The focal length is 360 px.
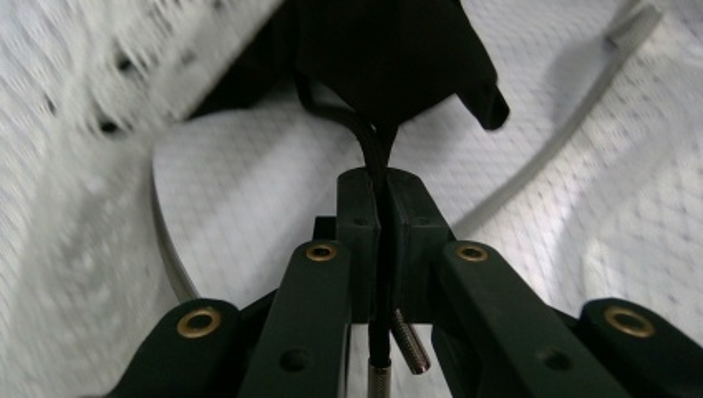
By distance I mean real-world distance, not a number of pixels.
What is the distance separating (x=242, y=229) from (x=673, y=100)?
0.192m

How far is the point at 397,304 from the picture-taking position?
0.084 metres

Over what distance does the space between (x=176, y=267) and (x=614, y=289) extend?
159 mm

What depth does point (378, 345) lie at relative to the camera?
0.089 metres

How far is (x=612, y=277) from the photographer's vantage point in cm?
13.0

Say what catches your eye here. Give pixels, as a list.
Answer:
- thin black cord [377,174]

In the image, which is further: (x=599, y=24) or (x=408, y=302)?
(x=599, y=24)

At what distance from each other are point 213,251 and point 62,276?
2.05 inches

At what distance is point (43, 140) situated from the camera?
142 millimetres

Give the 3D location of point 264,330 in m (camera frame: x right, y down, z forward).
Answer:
(-0.013, 0.019, 0.053)

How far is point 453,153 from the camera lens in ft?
0.480

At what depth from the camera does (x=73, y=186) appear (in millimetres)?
135

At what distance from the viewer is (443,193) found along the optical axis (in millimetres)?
140

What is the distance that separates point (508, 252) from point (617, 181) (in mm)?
56

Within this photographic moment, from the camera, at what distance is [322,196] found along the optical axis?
0.138 m

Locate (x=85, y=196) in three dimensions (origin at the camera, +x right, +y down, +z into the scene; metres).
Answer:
(-0.100, -0.001, 0.134)

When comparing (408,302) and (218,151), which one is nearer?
(408,302)

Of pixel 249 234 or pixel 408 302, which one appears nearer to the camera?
pixel 408 302
